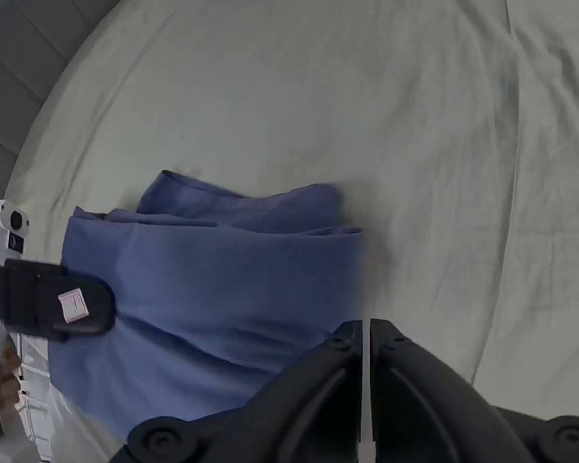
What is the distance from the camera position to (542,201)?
0.430 feet

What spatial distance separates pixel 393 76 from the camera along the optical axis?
19.4 centimetres

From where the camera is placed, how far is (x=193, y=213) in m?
0.218

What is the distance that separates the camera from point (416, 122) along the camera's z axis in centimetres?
17.7

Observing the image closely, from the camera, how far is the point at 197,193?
0.737 feet

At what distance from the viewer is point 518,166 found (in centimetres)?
14.2

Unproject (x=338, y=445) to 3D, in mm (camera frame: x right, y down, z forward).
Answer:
(10, 66, 73)

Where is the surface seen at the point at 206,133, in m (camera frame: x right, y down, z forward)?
(-0.078, -0.086, 0.247)

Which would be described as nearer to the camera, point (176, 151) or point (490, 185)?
point (490, 185)

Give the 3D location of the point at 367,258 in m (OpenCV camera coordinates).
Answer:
(0.046, 0.016, 0.168)

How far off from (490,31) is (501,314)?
247mm

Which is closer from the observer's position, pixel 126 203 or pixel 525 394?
pixel 525 394

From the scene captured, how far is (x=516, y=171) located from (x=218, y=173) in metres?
0.221

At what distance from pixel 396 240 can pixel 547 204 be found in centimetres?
10.5

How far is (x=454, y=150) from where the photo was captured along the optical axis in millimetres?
162

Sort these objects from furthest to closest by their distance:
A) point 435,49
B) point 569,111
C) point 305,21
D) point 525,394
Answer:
point 305,21
point 435,49
point 569,111
point 525,394

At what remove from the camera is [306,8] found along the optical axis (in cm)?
25.9

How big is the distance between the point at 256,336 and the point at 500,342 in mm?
142

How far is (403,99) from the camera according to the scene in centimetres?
18.5

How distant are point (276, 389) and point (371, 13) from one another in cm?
31.1

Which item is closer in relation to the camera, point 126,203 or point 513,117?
point 513,117

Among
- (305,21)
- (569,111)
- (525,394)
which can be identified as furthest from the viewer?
(305,21)

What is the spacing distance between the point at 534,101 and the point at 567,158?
0.177ft
